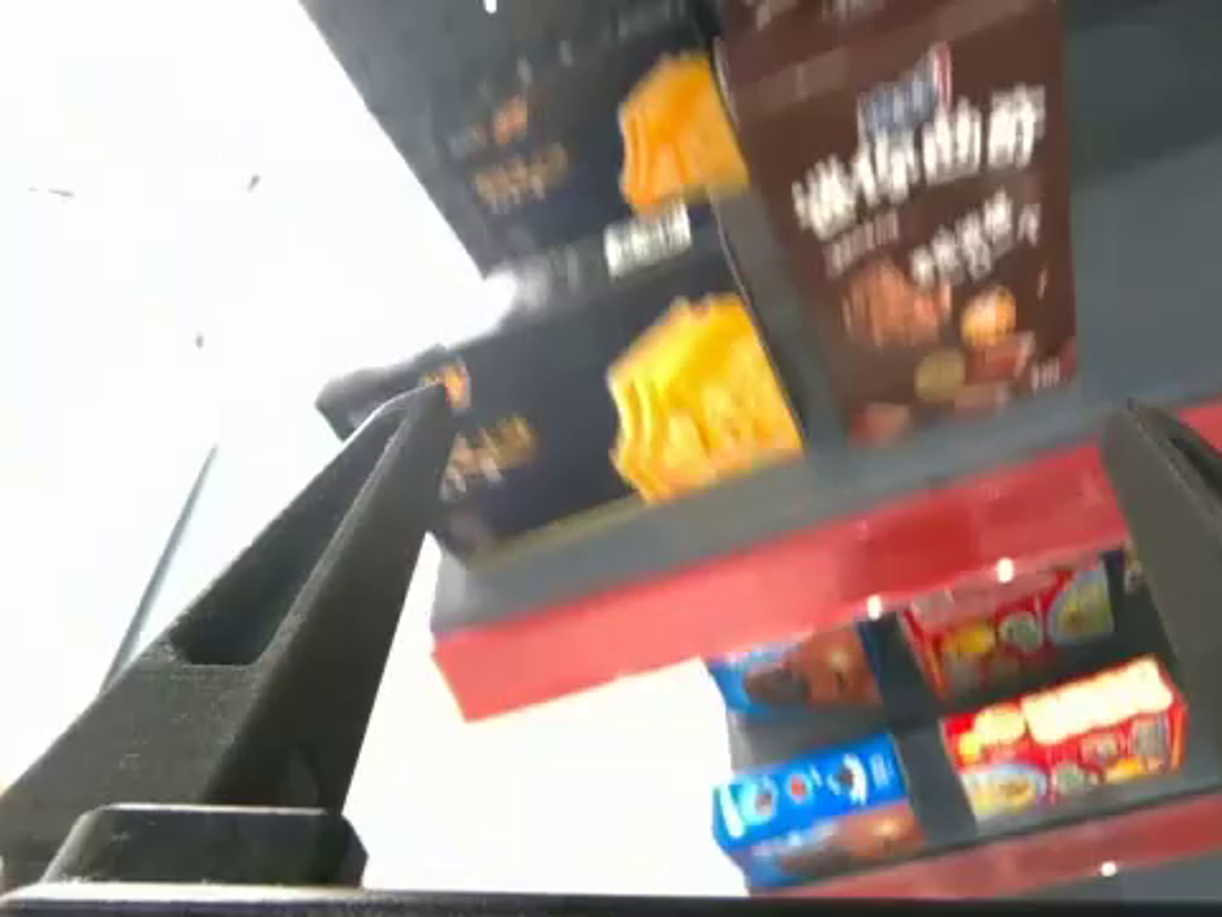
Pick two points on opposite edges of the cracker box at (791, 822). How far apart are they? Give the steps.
Physical size ≈ 13.5 cm
Opposite edges: (719, 842), (906, 792)
Apparent size = √((906 - 719)² + (842 - 792)²) = 194 px
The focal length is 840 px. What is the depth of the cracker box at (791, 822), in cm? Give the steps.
Distance from the camera = focal length × physical size / apparent size = 840 × 13.5 / 194 = 58.5 cm
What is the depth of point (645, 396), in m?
0.321
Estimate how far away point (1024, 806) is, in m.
0.598
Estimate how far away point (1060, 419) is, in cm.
31.7
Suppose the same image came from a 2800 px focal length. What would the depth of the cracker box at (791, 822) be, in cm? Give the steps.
Distance from the camera = focal length × physical size / apparent size = 2800 × 13.5 / 194 = 194.8 cm
